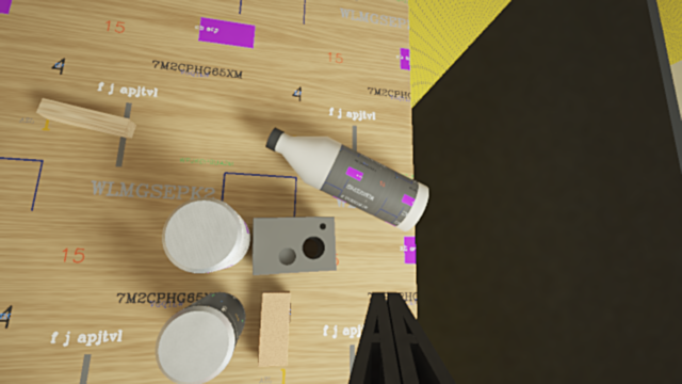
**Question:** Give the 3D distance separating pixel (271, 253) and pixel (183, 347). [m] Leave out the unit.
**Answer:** 0.121

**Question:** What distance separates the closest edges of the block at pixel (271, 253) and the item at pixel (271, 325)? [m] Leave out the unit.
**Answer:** 0.024

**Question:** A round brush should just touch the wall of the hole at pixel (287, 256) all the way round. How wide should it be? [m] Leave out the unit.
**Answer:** 0.020

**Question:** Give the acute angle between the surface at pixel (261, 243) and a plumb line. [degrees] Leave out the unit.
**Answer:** 90

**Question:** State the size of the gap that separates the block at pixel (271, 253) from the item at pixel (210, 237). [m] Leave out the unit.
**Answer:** 0.008

